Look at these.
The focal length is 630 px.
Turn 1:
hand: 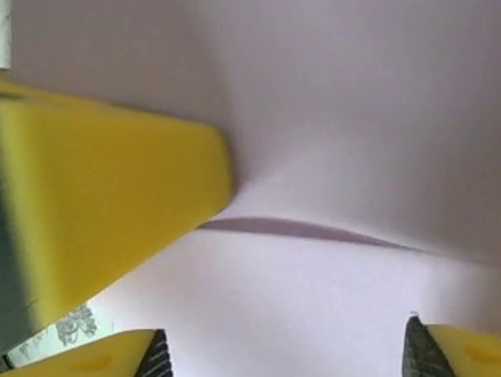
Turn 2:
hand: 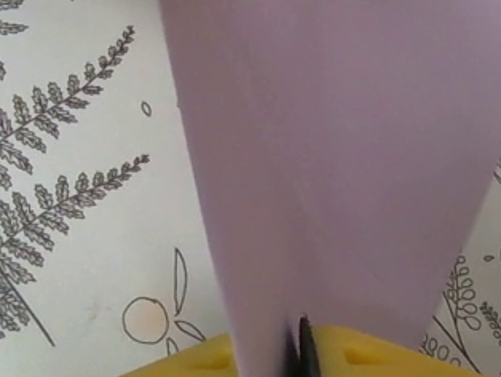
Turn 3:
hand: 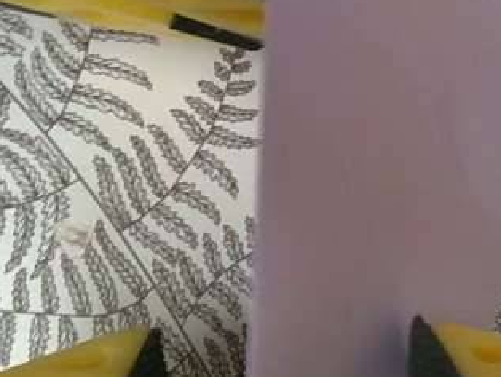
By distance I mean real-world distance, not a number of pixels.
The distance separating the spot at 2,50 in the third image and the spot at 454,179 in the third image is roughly 9.2 cm.
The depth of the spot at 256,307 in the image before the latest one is 8.5 cm.
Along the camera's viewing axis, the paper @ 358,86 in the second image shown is 12.2 cm out.
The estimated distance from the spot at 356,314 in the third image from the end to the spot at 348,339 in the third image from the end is 0.8 cm.
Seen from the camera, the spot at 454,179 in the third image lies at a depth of 10.9 cm.
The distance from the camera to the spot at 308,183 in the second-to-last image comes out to 11.4 cm.
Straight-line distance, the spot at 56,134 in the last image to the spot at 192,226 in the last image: 3.2 cm.
